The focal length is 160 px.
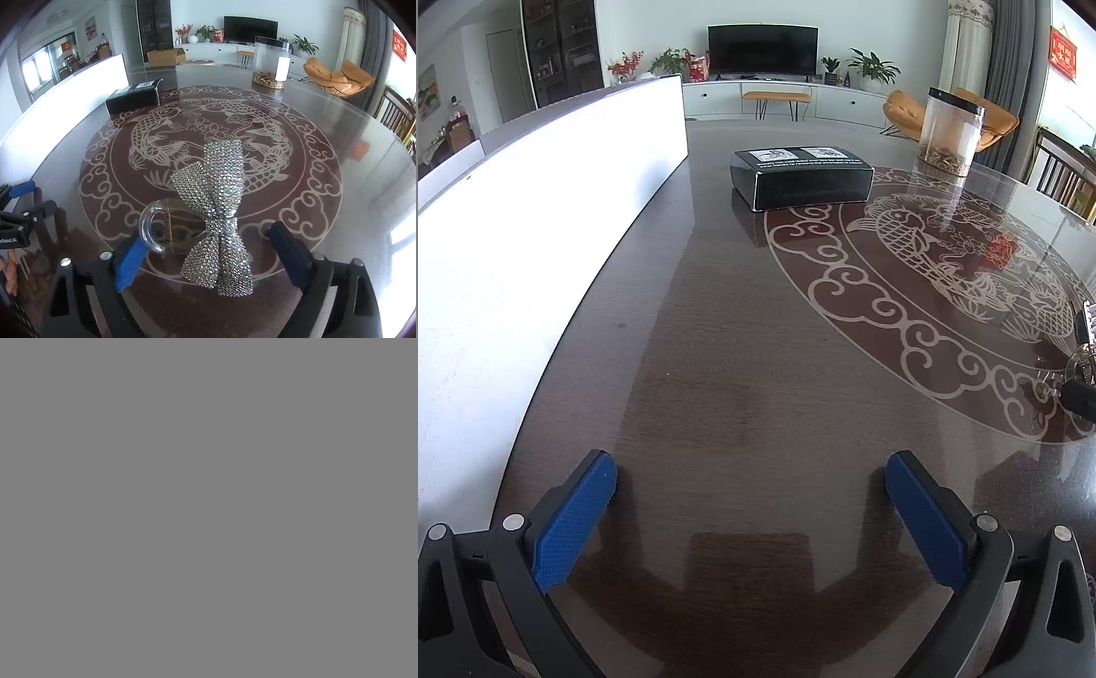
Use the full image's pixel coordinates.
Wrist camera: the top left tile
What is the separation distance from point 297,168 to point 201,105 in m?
0.173

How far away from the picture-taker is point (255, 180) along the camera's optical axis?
0.485 ft

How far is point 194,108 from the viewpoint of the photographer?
232mm

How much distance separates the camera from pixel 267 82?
0.965 feet

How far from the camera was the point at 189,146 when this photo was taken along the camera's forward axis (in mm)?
177

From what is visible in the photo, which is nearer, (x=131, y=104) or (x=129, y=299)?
(x=129, y=299)

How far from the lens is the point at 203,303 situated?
0.085 meters

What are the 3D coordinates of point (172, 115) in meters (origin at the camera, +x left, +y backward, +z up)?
(0.056, -0.221, 0.095)

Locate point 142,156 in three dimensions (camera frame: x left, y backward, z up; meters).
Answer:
(0.077, -0.169, 0.025)

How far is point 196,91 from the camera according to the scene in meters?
0.278

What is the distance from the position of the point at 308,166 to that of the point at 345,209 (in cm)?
6.6

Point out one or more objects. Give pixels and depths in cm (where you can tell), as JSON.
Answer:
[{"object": "carp medallion", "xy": [208, 134], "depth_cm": 18.8}, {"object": "rhinestone bow hair clip", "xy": [216, 208], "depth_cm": 8.4}, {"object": "table", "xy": [351, 169]}, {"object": "clear jar", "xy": [272, 62]}]

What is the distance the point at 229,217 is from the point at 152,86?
0.251 m

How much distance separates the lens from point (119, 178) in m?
0.151

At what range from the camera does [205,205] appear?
8.5 centimetres

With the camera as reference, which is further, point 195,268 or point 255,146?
point 255,146

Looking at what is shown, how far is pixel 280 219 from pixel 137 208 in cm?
12.5

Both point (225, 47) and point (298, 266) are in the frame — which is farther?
point (225, 47)
